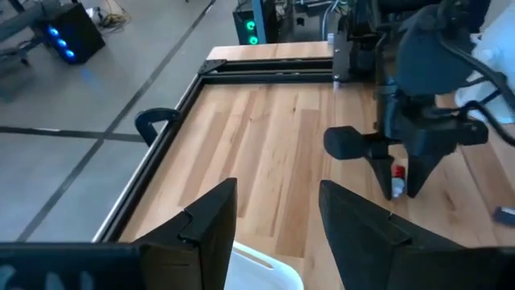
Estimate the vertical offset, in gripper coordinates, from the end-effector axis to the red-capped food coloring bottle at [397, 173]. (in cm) Move 10.8 centimetres down.
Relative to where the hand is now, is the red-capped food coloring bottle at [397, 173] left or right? Right.
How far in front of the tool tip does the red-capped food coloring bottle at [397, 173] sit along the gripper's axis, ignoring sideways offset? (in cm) 24.4 centimetres or so.
